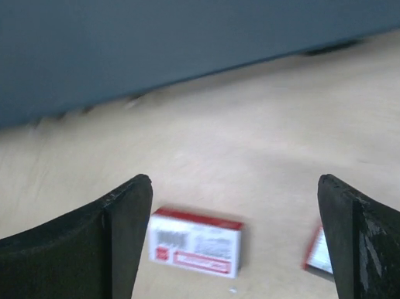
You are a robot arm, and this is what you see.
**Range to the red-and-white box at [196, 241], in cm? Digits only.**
24.4

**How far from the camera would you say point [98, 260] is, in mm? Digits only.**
97

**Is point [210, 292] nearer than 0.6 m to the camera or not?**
yes

